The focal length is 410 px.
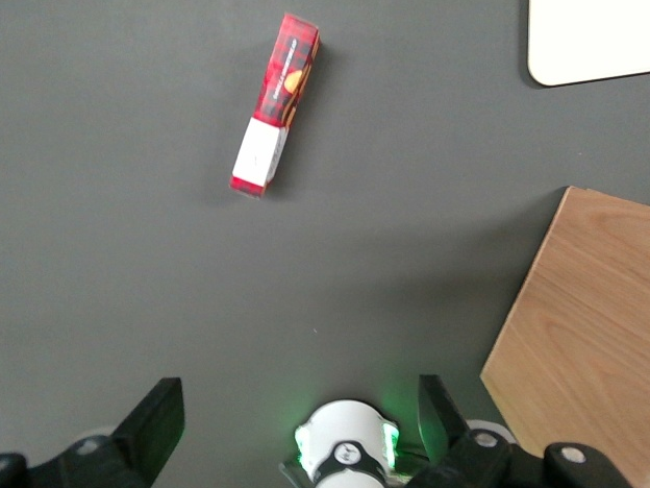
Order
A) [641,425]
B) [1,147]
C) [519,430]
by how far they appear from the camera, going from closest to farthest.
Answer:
[641,425] < [519,430] < [1,147]

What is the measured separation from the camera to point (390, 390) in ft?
2.36

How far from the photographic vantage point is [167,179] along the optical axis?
608 mm

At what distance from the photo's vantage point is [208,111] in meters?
0.58

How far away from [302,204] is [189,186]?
6.81 inches

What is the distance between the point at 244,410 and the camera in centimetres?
73.6

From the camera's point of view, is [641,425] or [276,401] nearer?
[641,425]

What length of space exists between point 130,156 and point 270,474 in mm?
636

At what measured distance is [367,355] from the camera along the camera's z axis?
27.44 inches

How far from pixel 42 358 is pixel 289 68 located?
65.4cm

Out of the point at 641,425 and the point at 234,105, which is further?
the point at 234,105

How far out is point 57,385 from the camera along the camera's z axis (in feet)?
2.38

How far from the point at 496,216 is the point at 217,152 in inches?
16.98

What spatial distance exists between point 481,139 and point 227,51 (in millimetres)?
377

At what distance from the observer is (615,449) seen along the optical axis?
397 mm

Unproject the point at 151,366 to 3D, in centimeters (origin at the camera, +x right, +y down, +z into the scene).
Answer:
(-30.6, 21.6, 71.0)

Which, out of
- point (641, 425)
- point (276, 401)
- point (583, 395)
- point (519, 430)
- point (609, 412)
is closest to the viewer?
point (641, 425)

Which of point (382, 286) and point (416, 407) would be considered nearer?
point (382, 286)

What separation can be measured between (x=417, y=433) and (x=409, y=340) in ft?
0.66

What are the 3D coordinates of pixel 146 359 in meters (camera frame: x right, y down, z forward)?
(-0.313, 0.202, 0.705)

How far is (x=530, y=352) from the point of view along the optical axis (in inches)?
22.18

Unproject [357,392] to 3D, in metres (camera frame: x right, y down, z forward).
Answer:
(0.059, 0.267, 0.721)

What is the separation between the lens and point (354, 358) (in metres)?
0.70
